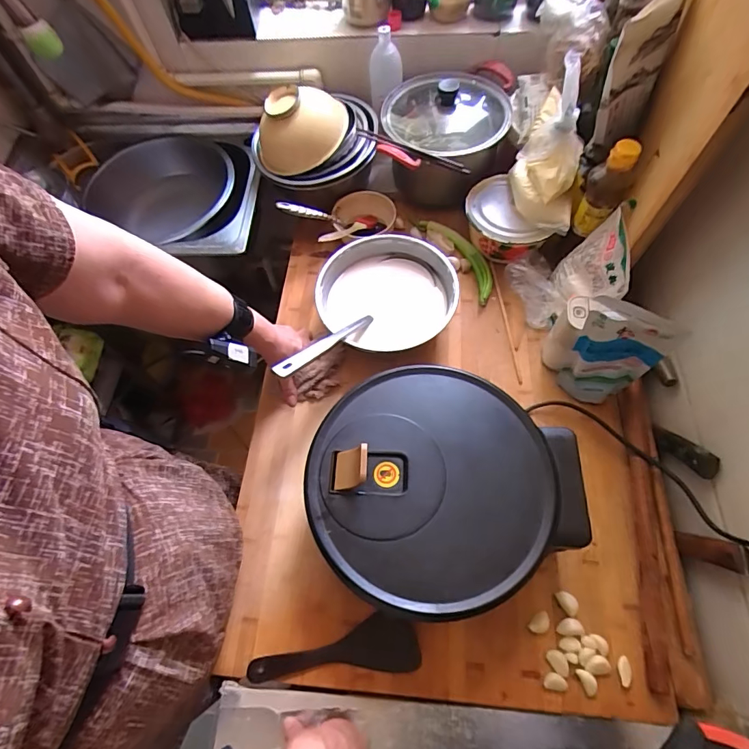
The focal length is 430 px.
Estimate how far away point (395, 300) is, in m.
0.682
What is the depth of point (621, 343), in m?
0.575
